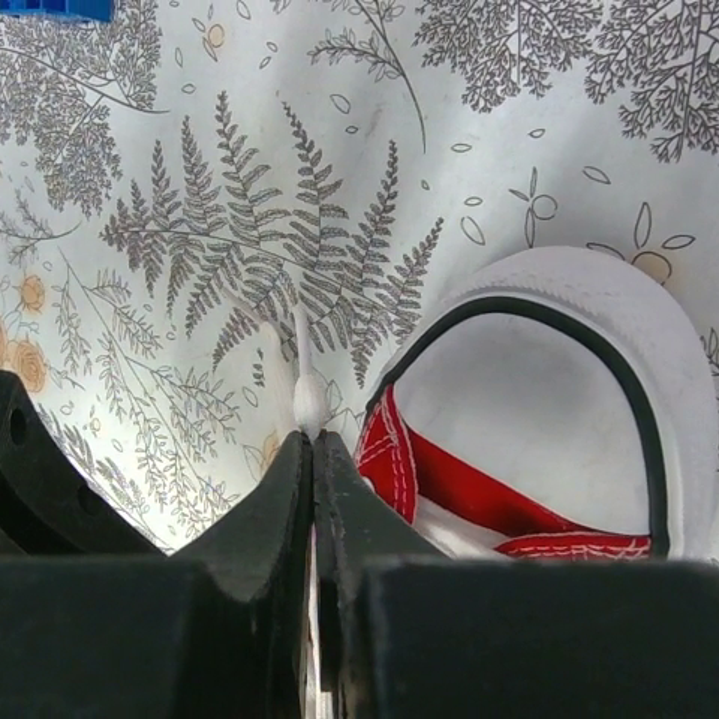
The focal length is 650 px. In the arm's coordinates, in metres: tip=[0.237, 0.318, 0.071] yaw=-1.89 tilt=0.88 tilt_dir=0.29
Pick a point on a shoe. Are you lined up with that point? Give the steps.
Shoe: at (538, 448)
Where the gripper would land if lowered vertically: (369, 422)
Error right in the image ≈ 0.045 m
Error up in the image ≈ 0.002 m
Image right, in the arm's axes = (cos(yaw), sin(yaw)) = (cos(-1.89), sin(-1.89)) = (-0.314, -0.949)
Image up, in the arm's axes = (-sin(yaw), cos(yaw)) = (0.949, -0.314)
Move = error right × image right + error up × image up = 0.045 × (-0.314, -0.949) + 0.002 × (0.949, -0.314) = (-0.012, -0.043) m
Goal = tip + move = (0.237, 0.318) + (-0.012, -0.043) = (0.225, 0.275) m
Distance to move = √((-0.012)² + (-0.043)²) = 0.045 m
Lined up (within 0.02 m)? 0.045 ≥ 0.02, so no
